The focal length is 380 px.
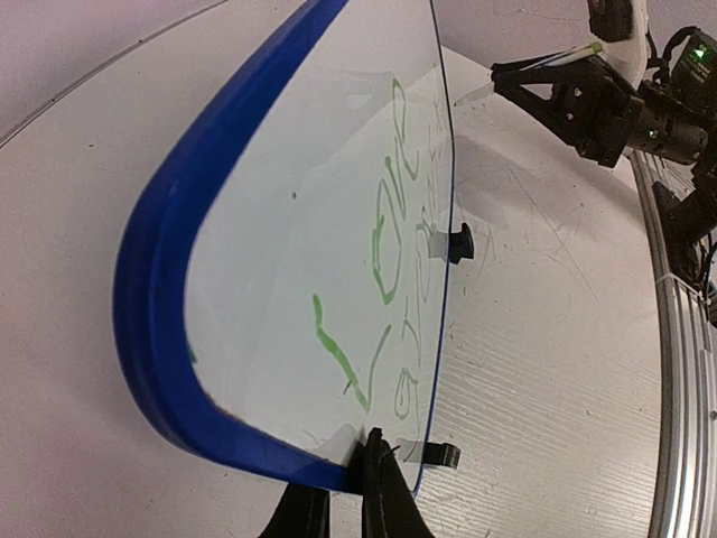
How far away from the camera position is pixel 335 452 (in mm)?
71

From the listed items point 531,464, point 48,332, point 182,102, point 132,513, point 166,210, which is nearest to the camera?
point 166,210

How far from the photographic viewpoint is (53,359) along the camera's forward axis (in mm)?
187

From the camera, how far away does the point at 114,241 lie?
0.24 metres

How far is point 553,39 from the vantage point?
0.46 metres

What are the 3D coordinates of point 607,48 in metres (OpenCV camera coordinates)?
(0.191, -0.157, 0.206)

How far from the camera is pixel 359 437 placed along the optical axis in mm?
83

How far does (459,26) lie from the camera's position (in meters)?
0.52

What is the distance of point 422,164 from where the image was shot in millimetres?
159

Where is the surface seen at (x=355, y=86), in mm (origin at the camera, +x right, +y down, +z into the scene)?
(2, -40, 81)

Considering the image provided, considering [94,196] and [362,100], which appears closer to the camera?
[362,100]

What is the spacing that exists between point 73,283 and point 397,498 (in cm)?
25.1

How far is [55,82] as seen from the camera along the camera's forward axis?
318 millimetres

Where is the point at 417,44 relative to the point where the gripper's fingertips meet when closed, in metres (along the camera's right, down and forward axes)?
(0.031, -0.152, 0.061)

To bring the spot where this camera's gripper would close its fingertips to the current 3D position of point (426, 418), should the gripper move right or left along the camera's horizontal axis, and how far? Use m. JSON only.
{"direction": "right", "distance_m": 0.050}

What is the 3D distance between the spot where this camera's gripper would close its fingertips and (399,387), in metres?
0.04

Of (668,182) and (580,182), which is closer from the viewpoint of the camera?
(580,182)

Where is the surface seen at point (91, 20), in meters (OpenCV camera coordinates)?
(-0.303, -0.284, 0.315)

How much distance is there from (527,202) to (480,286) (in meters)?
0.14

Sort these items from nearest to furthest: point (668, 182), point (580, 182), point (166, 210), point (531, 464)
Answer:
1. point (166, 210)
2. point (531, 464)
3. point (580, 182)
4. point (668, 182)

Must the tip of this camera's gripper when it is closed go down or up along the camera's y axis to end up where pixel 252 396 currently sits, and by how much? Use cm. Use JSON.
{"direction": "up", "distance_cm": 3.5}

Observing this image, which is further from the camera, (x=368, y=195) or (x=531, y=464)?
(x=531, y=464)

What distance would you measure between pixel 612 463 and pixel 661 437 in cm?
8.7

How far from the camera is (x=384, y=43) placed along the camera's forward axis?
0.345 ft

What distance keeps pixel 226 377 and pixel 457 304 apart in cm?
26.0

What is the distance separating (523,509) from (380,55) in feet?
0.91

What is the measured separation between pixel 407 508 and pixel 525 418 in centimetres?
22.7
